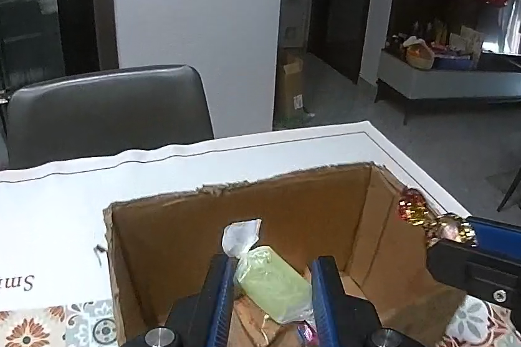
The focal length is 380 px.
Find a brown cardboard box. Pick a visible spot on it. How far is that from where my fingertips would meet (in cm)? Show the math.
Where the fingertips would meet: at (271, 270), depth ≈ 13.1 cm
Brown cardboard box: at (288, 63), depth ≈ 152.7 cm
Ahead = object depth - fingertip depth = 152.7 - 13.1 = 139.6 cm
Right of the fingertips ≈ 6.8 cm
Down from the fingertips ≈ -47.6 cm
Straight-line distance = sqrt(ahead^2 + right^2 + down^2) = sqrt(139.6^2 + 6.8^2 + (-47.6)^2) = 147.6 cm
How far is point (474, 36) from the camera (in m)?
2.334
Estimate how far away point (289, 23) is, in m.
3.482
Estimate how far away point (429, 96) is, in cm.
235.1
